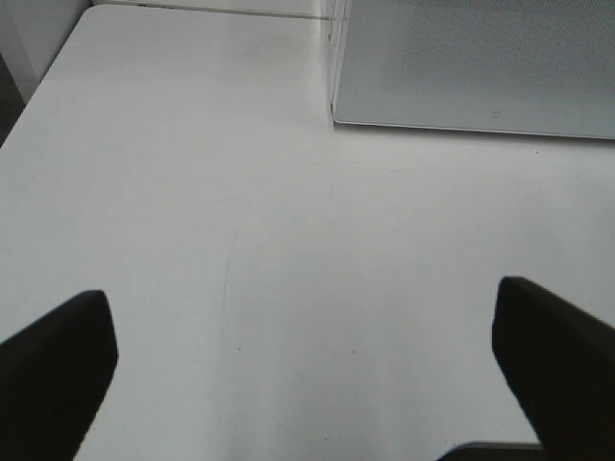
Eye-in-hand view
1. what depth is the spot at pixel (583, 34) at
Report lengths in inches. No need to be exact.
approximately 18 inches
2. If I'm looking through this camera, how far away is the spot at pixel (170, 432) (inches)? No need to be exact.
approximately 13 inches
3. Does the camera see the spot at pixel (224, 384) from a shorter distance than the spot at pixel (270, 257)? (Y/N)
Y
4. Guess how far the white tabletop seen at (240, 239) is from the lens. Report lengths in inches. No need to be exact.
approximately 18 inches
